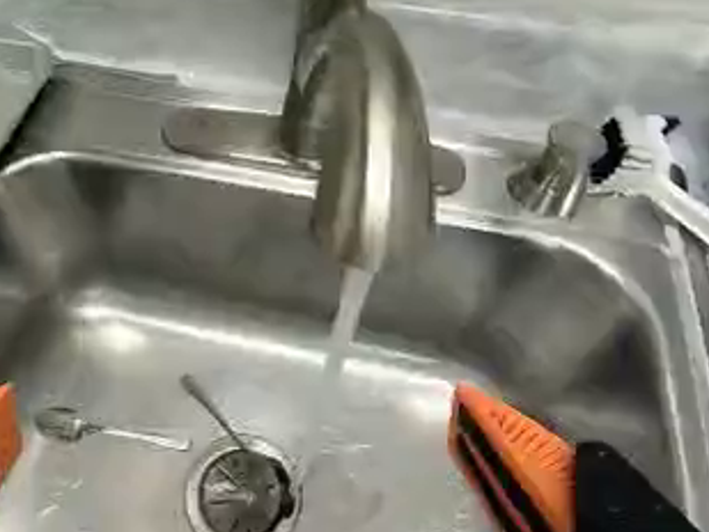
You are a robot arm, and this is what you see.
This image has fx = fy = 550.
Roughly how far is the faucet near (370, 147) from the spoon near (106, 429) in the actual scene? Give it in m. Reply in plain English.

roughly 0.426 meters

What's the camera's distance to the spoon near (106, 429)? Give it in m. Reply in plain English.

Around 0.495 meters.

Kindly provide the distance between the surface at (83, 157) and the surface at (618, 143). Give it in m. Reply in plain English.

Roughly 0.418 meters in a straight line.

what is distance between the surface at (687, 482) and the surface at (214, 517)
Give it in m. Reply in plain English.

About 0.356 meters.

